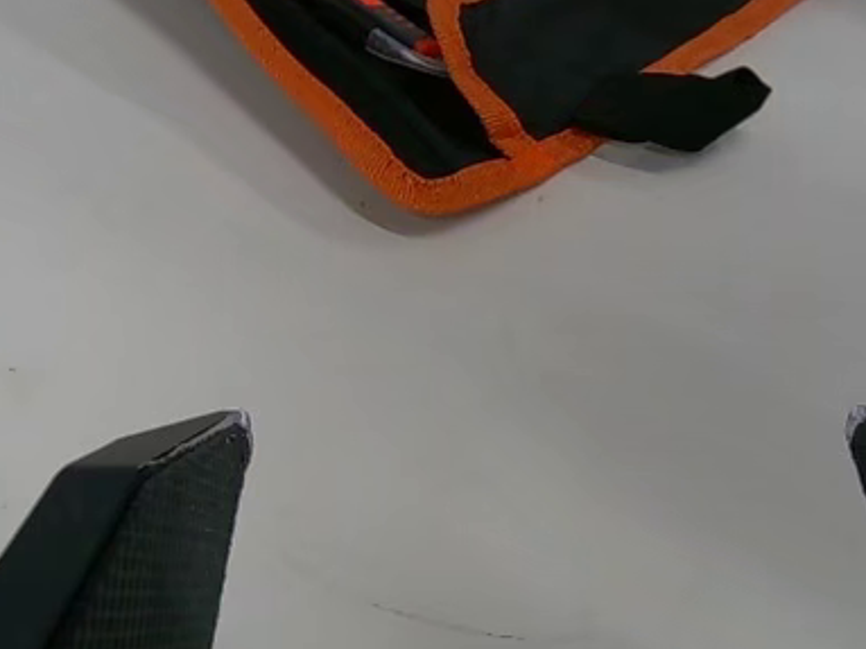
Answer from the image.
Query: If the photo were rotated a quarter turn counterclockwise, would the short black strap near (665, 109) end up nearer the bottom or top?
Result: top
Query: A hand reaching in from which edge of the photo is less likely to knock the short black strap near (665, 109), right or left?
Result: left
